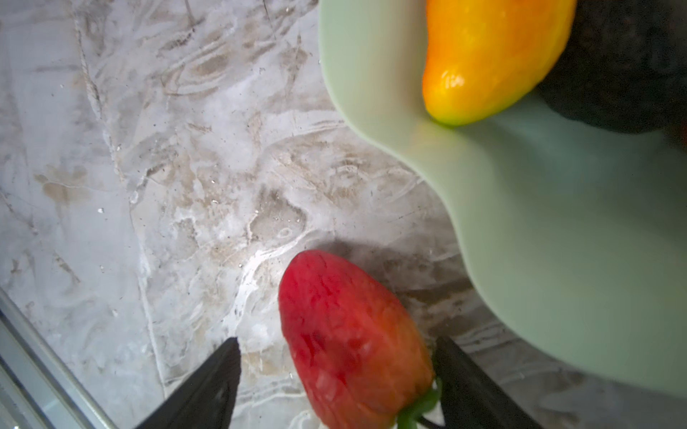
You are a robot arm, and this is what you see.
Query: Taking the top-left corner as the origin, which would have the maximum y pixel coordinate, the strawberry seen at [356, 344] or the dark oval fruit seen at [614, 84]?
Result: The strawberry
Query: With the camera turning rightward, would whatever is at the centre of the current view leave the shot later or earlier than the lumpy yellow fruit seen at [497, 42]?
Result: Earlier
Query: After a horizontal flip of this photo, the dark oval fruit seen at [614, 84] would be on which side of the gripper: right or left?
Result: Left
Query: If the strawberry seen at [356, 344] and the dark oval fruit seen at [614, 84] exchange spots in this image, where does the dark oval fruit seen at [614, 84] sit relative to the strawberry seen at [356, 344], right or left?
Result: Left
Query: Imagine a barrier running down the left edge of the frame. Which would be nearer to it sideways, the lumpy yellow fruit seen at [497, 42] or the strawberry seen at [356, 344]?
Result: The strawberry
